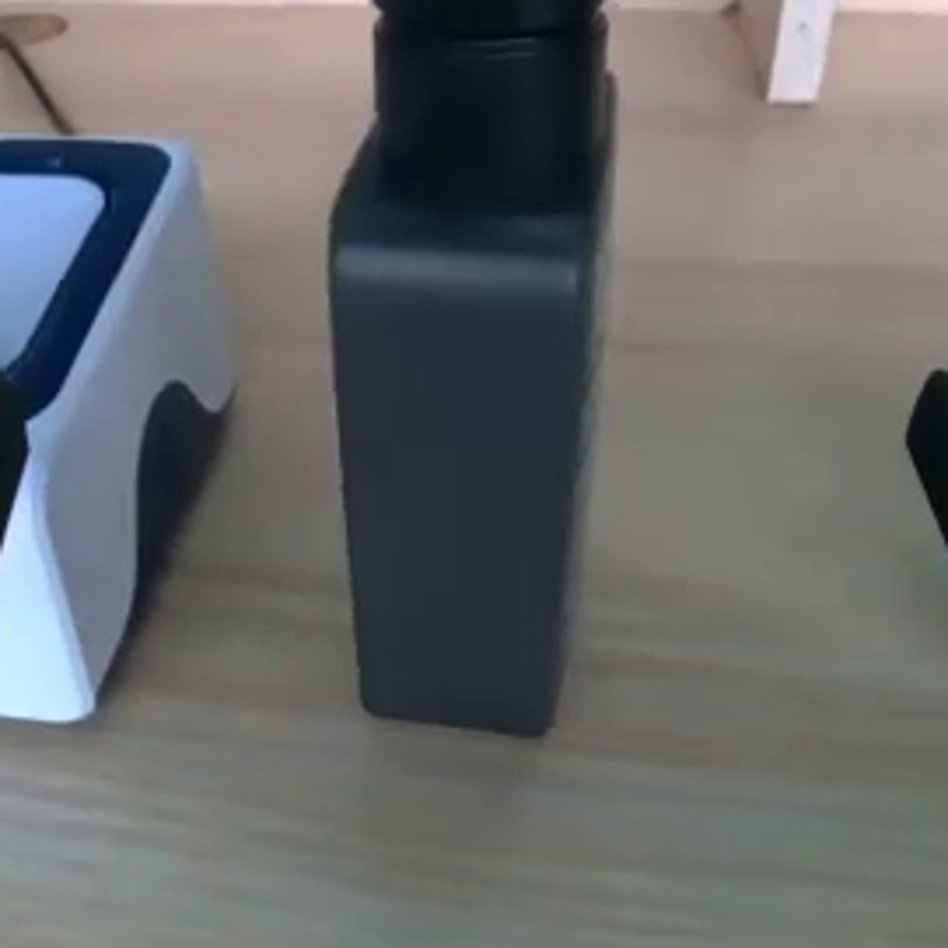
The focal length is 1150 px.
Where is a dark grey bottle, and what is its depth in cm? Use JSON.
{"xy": [477, 432], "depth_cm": 15.8}
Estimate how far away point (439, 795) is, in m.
0.20
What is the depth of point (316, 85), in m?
0.45
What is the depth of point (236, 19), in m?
0.51
